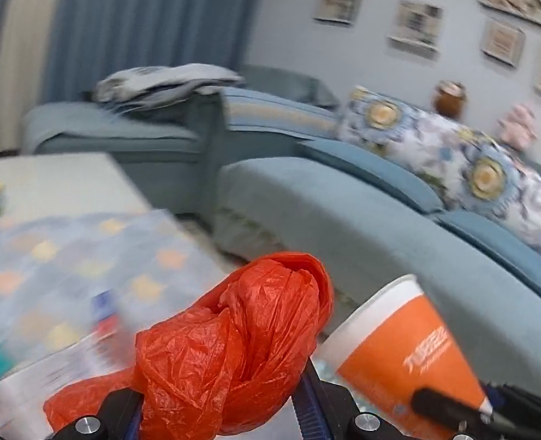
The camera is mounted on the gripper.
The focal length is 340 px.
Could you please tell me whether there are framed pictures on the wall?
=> Yes, there are.
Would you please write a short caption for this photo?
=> A gripper reaches toward a crumpled plastic bag in a living room.
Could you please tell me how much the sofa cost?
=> Sorry, the photo can't show that.
The knotted orange plastic bag seen at (x=229, y=353) — depth? Measure in feet.
=> Depth: 0.3 feet.
